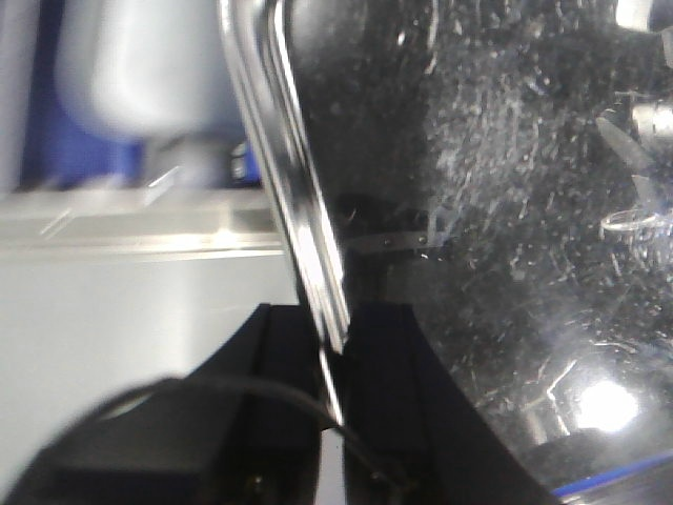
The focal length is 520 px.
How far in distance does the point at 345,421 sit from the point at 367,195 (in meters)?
0.07

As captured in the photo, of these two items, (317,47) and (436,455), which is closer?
(436,455)

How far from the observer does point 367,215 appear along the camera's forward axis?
146mm

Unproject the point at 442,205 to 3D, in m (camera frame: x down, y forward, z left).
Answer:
(-0.006, 0.151, -0.034)

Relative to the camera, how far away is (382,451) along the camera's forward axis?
6.9cm

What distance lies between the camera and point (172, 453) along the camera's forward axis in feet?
0.20

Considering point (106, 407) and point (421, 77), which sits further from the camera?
point (421, 77)

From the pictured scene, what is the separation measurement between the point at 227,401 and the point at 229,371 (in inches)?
0.46

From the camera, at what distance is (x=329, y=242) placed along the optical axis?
0.14 metres

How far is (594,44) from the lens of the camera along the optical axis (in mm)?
147

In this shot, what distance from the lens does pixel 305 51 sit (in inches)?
5.16

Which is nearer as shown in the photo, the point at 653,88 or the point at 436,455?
the point at 436,455

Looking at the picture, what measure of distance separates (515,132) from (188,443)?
0.412 ft

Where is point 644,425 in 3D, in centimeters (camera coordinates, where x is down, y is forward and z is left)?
(6.5, 17.1, -10.4)

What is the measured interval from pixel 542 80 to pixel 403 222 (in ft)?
0.18

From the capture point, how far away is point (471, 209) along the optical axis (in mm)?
153

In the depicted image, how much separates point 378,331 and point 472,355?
0.08m

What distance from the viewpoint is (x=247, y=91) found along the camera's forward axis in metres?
0.13

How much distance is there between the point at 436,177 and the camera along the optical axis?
0.486ft

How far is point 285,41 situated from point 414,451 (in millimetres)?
100

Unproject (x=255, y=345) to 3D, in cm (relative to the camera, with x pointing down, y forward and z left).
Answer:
(2.2, 9.6, 1.3)
